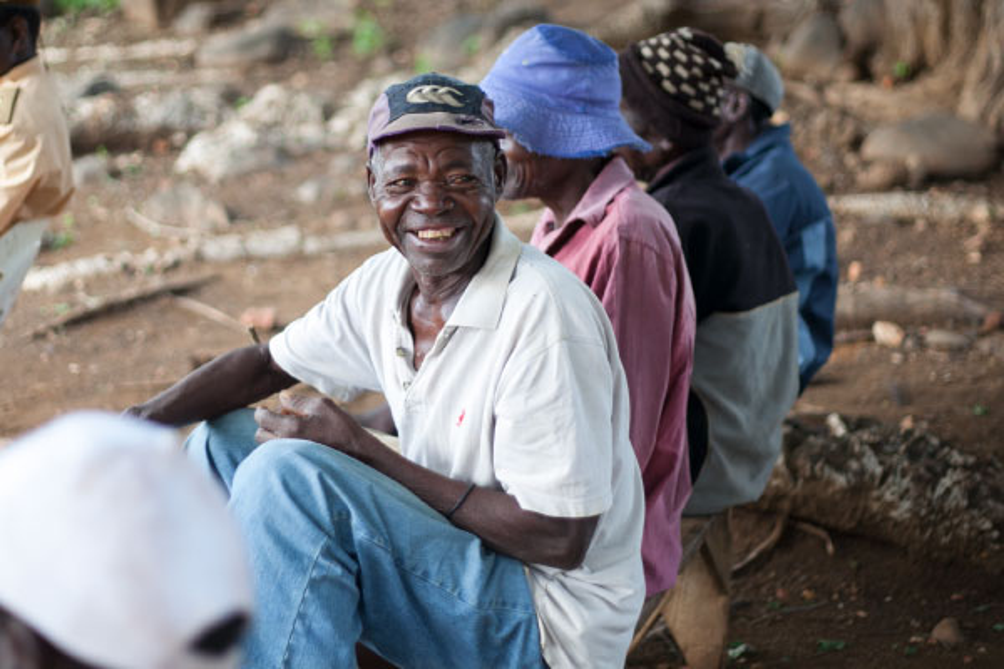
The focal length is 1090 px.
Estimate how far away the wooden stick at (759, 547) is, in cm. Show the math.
Opposite edges: (788, 517), (735, 574)
Actual size ≈ 27.4 cm
Apparent size = √((788 - 735)² + (574 - 517)²) = 78 px
Distance from the camera = focal length × actual size / apparent size = 1090 × 27.4 / 78 = 382.9 cm
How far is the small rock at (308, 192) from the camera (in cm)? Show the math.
Opposite edges: (294, 191), (322, 191)
Actual size ≈ 19.6 cm
Apparent size = 322 - 294 = 28 px
Distance from the camera = focal length × actual size / apparent size = 1090 × 19.6 / 28 = 763.0 cm
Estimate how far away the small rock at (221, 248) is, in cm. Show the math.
Opposite edges: (197, 252), (244, 244)
Actual size ≈ 29.8 cm
Apparent size = √((244 - 197)² + (252 - 244)²) = 48 px
Distance from the camera = focal length × actual size / apparent size = 1090 × 29.8 / 48 = 676.7 cm
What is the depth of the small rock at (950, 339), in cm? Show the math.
Opposite edges: (923, 336), (972, 342)
Actual size ≈ 22.5 cm
Apparent size = √((972 - 923)² + (342 - 336)²) = 49 px
Distance from the camera = focal length × actual size / apparent size = 1090 × 22.5 / 49 = 500.5 cm
